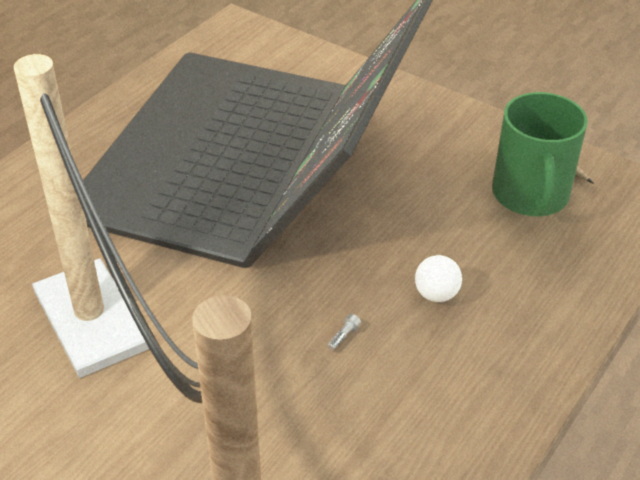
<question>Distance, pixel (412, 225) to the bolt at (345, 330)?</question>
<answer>16.5 cm</answer>
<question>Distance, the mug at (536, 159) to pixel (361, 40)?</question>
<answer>150.9 cm</answer>
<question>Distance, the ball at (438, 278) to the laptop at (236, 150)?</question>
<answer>29.0 cm</answer>
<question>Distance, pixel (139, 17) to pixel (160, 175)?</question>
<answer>154.9 cm</answer>
